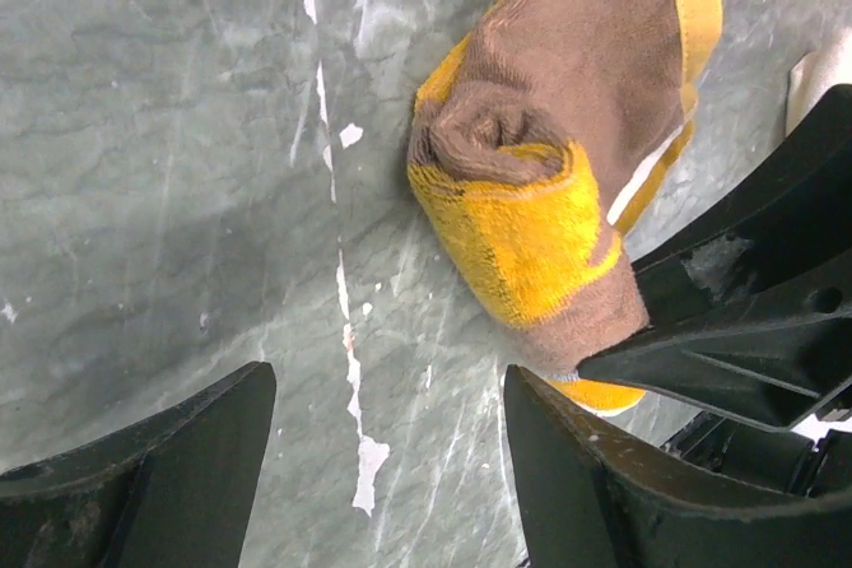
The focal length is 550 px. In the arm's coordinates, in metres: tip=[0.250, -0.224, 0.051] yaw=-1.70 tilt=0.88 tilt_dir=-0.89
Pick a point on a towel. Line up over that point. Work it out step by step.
Towel: at (848, 63)
Spot straight below the gripper: (302, 329)
Offset right in the picture: about 0.394 m
Offset up in the picture: about 0.114 m
Picture right, in the arm's axes = (cos(yaw), sin(yaw)) = (cos(-1.70), sin(-1.70)) = (-0.129, -0.992)
Picture up, in the arm's axes = (-sin(yaw), cos(yaw)) = (0.992, -0.129)
Move = offset right * picture right + offset up * picture up = 0.394 * (-0.129, -0.992) + 0.114 * (0.992, -0.129) = (0.062, -0.406) m
New position = tip + move = (0.250, -0.224) + (0.062, -0.406) = (0.312, -0.630) m
Distance to move = sqrt(0.062^2 + (-0.406)^2) = 0.411 m
Lined up before moving (within 0.02 m)? 0.411 >= 0.02, so no
